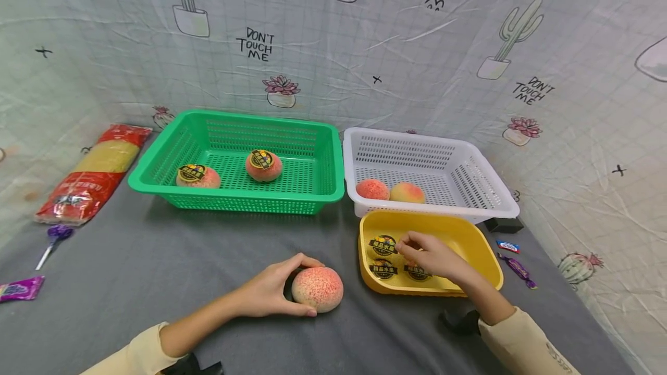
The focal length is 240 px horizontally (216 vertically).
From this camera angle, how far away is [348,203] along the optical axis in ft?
1.847

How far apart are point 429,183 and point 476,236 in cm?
22.7

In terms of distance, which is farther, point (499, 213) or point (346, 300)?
point (499, 213)

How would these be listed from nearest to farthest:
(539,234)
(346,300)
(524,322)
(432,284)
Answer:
(524,322) < (346,300) < (432,284) < (539,234)

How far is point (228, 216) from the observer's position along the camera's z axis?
483 mm

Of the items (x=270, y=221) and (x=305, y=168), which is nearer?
(x=270, y=221)

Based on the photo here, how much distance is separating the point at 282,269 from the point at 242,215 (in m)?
0.192

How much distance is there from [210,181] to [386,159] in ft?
1.376

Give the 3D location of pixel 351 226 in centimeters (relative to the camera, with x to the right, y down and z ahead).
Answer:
(3.2, 8.7, 51.3)

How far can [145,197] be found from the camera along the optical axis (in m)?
0.483

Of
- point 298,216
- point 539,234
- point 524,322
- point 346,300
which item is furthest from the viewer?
point 539,234

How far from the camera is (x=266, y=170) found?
51.3 centimetres

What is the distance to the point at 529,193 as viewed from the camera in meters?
0.627

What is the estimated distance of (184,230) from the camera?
447mm

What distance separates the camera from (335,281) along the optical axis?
0.358 meters

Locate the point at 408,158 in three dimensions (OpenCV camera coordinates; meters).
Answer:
(0.194, -0.091, 0.657)

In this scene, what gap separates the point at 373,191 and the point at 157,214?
0.418m

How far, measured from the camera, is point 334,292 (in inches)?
13.77

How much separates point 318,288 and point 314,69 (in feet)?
1.571

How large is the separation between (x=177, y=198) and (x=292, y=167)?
25.6 centimetres

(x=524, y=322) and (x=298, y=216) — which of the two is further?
(x=298, y=216)

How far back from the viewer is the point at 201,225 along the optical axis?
45.9 cm

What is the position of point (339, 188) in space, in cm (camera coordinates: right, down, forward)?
(0.6, -0.2, 44.5)
